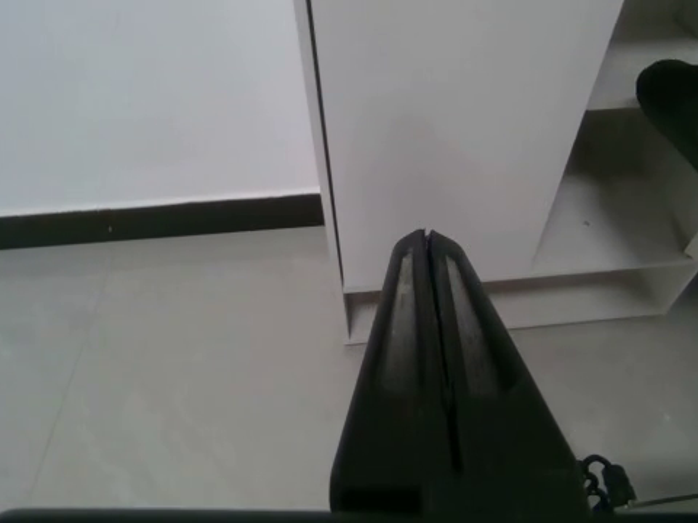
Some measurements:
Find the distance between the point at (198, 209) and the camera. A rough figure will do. 66 cm
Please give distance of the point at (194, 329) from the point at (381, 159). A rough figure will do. 36 cm
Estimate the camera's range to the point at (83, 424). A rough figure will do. 55 cm
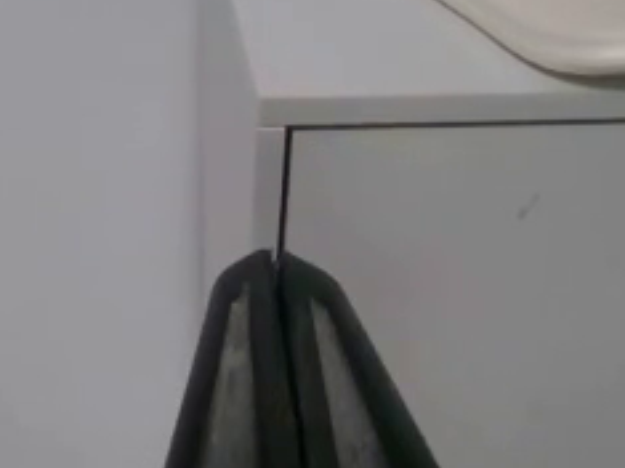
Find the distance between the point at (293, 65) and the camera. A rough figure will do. 24 cm
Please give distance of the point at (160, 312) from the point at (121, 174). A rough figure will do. 10 cm
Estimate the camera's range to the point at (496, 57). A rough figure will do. 26 cm
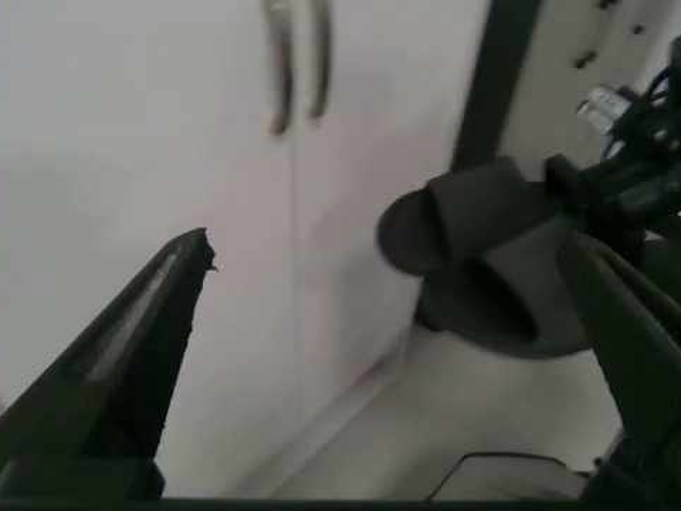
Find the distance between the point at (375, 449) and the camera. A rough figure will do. 70 cm
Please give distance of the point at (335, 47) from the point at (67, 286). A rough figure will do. 20 cm
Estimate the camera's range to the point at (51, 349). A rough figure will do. 21 cm
